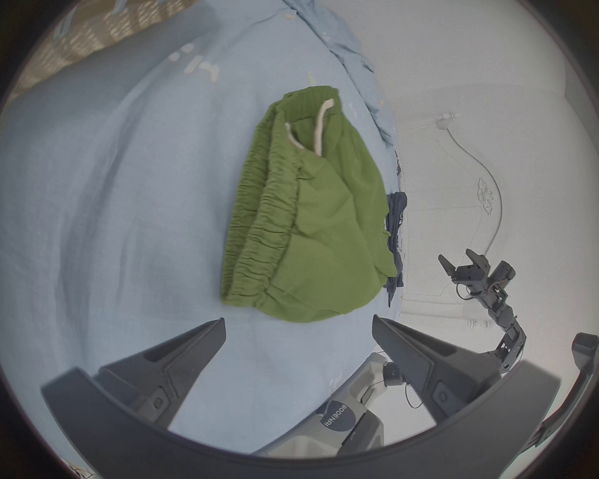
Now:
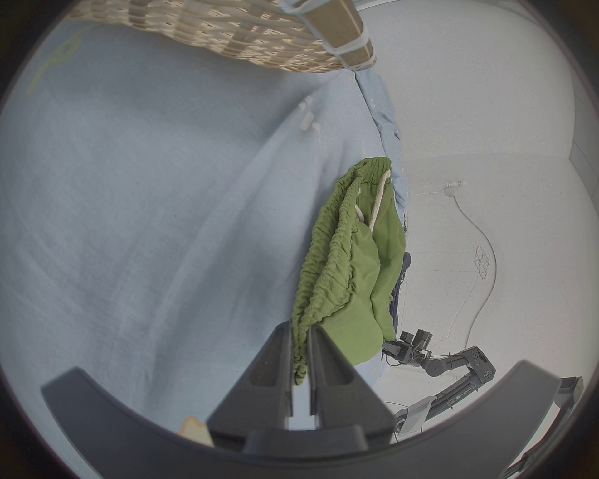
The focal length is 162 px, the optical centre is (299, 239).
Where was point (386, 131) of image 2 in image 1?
[350, 62]
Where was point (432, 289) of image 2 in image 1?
[435, 228]
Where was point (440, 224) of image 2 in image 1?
[435, 160]
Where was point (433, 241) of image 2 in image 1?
[431, 178]
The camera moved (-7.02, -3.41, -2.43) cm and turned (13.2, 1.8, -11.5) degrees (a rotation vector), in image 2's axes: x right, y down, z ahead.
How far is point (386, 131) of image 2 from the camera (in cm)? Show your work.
Match in image 1: (350, 62)
Lens distortion: too large to triangulate
Estimated depth ≈ 51.2 cm
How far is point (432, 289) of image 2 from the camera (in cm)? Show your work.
Match in image 1: (435, 228)
Lens distortion: too large to triangulate
Estimated depth ≈ 78.2 cm
